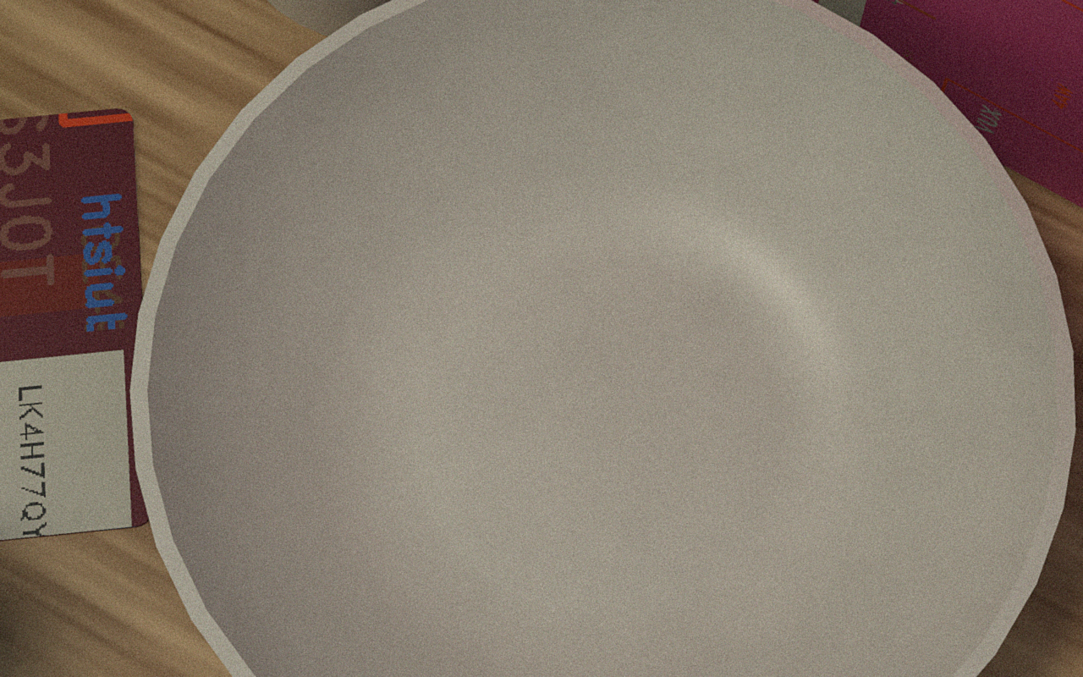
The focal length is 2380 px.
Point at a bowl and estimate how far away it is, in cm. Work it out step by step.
Pixel: (602, 355)
Endpoints: (135, 338), (1069, 338)
Apparent span = 1069 − 135 = 934 px
True span ≈ 16.2 cm
Distance from the camera = focal length × true span ÷ apparent span = 2380 × 16.2 ÷ 934 = 41.3 cm
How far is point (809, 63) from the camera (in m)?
0.44
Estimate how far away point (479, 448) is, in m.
0.44
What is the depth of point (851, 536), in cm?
43.3
